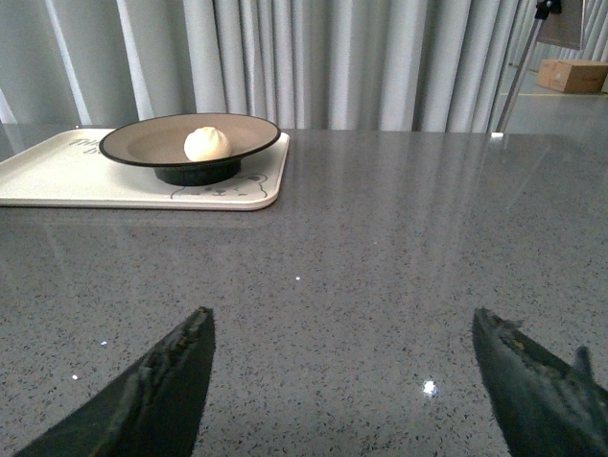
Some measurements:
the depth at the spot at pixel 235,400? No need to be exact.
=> About 21 cm.
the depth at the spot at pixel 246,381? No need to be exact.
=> About 23 cm.
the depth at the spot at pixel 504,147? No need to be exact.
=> About 64 cm.
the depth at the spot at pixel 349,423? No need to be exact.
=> About 20 cm.
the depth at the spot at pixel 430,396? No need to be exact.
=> About 22 cm.
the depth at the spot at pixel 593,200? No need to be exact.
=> About 46 cm.
